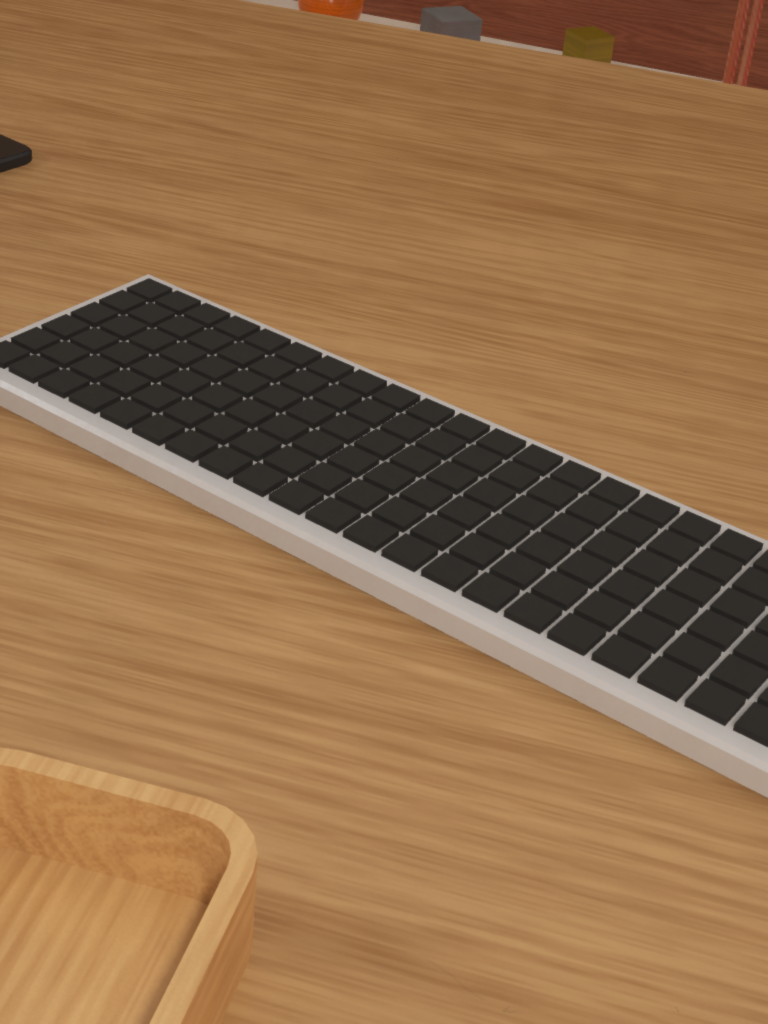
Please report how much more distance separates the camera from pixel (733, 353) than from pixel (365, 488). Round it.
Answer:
Approximately 0.17 meters.
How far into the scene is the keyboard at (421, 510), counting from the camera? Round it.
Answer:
Approximately 0.65 meters.
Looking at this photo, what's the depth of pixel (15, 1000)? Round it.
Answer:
Approximately 0.45 meters.
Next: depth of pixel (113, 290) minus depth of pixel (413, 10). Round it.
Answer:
Approximately -2.73 meters.
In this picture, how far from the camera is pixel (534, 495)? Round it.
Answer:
Approximately 0.67 meters.
